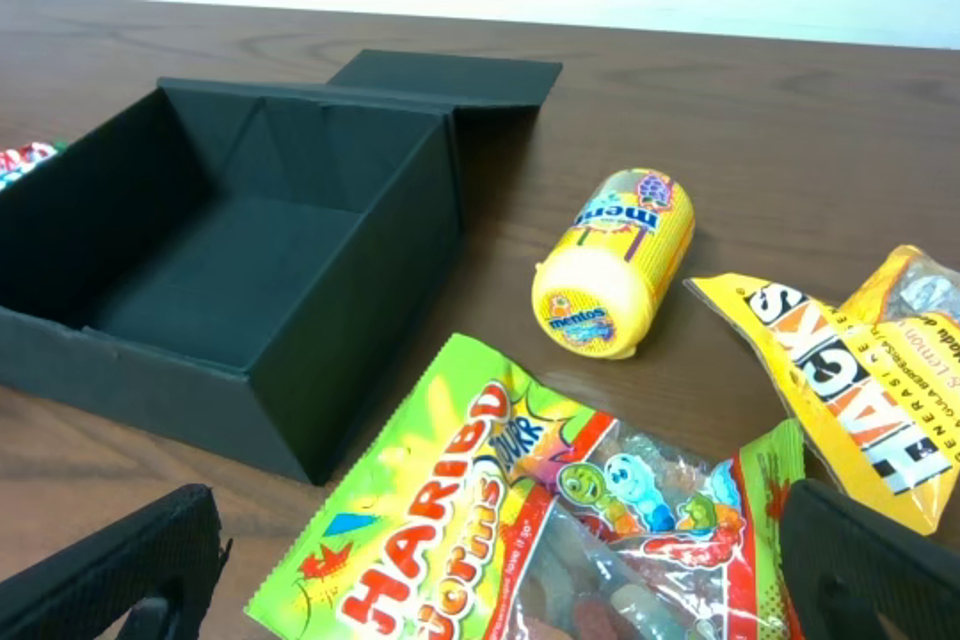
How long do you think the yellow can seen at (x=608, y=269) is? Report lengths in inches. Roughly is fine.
Roughly 4 in at its longest.
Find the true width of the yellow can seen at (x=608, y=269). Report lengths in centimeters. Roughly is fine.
The yellow can seen at (x=608, y=269): about 5 cm.
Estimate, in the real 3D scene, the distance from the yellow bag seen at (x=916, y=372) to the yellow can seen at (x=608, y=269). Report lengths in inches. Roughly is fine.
It's about 5 in.
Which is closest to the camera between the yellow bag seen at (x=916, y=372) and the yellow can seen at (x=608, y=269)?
Should be the yellow bag.
